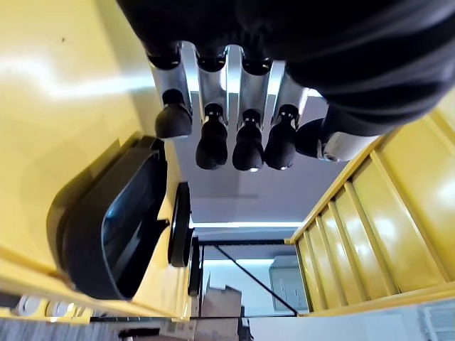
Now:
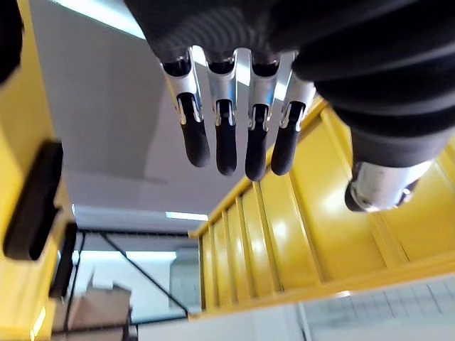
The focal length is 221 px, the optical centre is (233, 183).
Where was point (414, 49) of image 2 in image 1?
on the gripper
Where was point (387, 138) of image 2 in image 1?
on the gripper
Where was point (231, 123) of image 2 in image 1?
moved
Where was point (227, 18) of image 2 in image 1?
moved
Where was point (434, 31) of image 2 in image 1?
on the gripper
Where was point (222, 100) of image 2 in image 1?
moved
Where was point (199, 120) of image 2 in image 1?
moved
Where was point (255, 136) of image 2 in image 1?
moved
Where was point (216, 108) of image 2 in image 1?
moved
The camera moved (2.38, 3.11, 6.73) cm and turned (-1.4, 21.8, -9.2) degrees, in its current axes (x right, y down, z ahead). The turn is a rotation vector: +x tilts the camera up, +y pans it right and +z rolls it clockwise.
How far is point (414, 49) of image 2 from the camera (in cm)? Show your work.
Match in image 1: it moves with the camera, so can't triangulate
Depth by eye ≈ 4.4 cm
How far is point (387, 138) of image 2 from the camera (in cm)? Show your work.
Match in image 1: it moves with the camera, so can't triangulate
Depth by eye ≈ 6.2 cm
